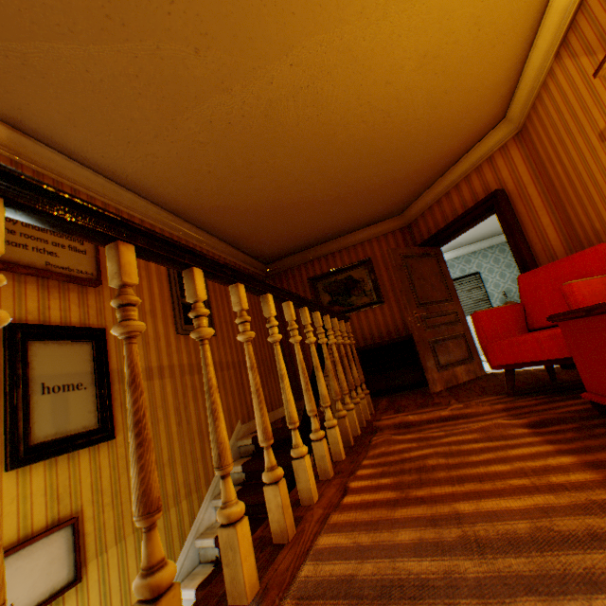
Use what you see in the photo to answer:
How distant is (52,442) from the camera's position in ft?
7.31

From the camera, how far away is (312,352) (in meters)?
2.45

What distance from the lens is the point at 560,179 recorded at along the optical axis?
3.38m

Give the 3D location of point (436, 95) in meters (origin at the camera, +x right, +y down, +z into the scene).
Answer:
(1.44, -2.25, 3.29)

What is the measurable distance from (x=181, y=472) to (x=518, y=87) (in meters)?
5.61

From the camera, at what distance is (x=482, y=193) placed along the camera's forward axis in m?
4.44

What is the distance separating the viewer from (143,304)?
343cm

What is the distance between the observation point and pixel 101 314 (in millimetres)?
2926

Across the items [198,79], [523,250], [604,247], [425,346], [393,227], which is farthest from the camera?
[393,227]

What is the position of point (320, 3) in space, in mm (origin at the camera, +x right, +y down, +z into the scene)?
(128, -2187, 2211)

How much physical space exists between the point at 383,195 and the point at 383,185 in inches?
13.1

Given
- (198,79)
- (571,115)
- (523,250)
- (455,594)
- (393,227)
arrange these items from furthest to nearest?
(393,227)
(523,250)
(571,115)
(198,79)
(455,594)

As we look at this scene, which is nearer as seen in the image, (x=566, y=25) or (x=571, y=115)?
(x=566, y=25)

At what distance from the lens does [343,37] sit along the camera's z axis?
248cm

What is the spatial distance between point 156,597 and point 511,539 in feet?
3.40

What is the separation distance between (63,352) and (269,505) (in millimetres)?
2206

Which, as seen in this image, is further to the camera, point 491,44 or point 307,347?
point 307,347

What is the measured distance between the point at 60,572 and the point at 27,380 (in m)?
1.32

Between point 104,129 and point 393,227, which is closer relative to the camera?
point 104,129

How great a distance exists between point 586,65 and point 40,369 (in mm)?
5068

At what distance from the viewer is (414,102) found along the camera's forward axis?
10.9ft

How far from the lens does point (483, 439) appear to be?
6.11ft

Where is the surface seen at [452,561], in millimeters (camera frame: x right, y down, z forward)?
(453, 786, 920)
